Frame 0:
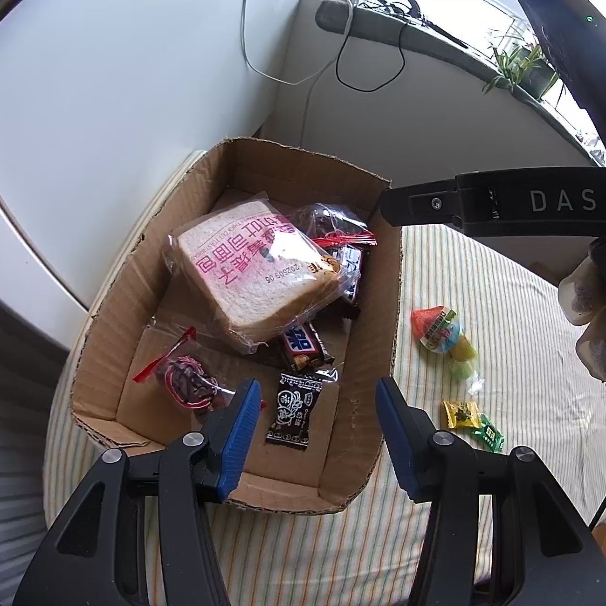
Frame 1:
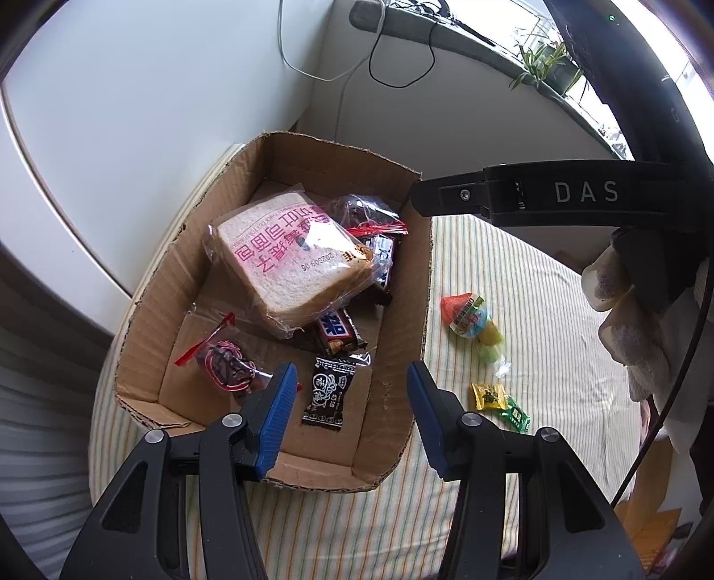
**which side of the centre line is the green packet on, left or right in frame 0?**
right

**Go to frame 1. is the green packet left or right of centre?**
right

